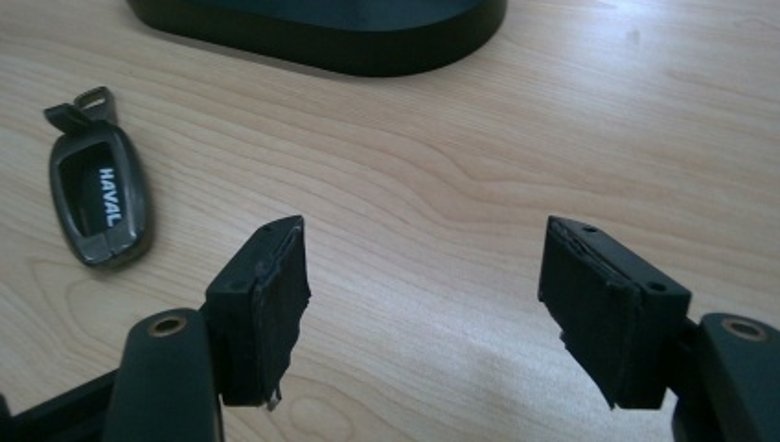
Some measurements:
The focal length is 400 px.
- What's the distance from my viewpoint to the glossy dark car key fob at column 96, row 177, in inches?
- Roughly 7.6 inches.
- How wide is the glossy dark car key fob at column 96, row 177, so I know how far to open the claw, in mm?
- Around 41 millimetres across.
